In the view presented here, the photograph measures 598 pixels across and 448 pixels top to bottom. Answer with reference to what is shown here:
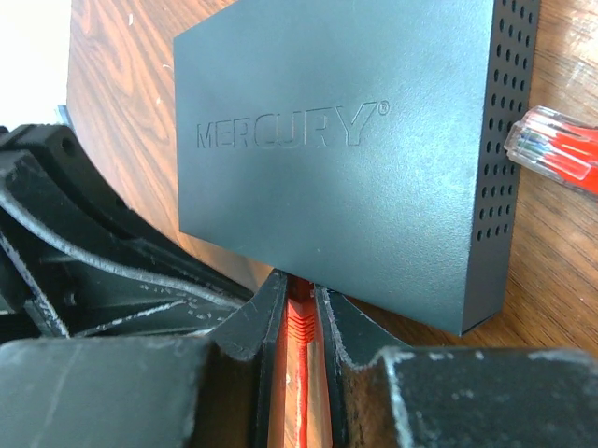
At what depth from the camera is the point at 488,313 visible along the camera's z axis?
0.094m

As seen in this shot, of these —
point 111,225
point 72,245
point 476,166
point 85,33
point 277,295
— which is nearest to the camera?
point 476,166

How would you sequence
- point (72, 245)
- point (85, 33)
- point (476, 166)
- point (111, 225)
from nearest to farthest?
point (476, 166) < point (72, 245) < point (111, 225) < point (85, 33)

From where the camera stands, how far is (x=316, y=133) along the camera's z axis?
0.113 metres

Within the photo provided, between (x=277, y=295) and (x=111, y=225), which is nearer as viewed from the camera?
(x=277, y=295)

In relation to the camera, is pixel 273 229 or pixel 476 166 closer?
pixel 476 166

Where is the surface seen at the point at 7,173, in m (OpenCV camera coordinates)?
(-0.096, -0.018, 0.117)

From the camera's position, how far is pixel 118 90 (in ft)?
1.108

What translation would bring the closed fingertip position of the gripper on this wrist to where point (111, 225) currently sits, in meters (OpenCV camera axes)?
(-0.081, -0.020, 0.005)

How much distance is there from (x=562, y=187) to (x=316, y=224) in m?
0.066

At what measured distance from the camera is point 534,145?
0.077m

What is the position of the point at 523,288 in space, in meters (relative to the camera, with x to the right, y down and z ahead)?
(0.058, 0.016, 0.097)

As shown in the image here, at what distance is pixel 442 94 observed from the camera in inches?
3.21

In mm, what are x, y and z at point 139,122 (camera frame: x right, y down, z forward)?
(-138, -89, 303)

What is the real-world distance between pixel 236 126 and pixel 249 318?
3.33 inches

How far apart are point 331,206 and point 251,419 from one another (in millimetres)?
65

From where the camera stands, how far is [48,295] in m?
0.140

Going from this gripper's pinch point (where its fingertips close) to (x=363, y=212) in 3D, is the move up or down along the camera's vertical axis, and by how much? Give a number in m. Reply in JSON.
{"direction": "up", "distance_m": 0.023}

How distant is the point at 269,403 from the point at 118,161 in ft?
1.179

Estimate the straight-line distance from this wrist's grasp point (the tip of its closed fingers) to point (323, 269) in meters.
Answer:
0.034

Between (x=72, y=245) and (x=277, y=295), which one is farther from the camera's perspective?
(x=72, y=245)

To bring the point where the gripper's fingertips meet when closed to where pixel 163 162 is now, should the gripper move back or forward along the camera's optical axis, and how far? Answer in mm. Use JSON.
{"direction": "forward", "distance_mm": 125}

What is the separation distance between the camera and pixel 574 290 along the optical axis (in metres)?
0.088

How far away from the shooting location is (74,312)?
15.5cm

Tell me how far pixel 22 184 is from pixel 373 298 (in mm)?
120

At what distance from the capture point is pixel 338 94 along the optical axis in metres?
0.104

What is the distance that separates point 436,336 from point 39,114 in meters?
0.663
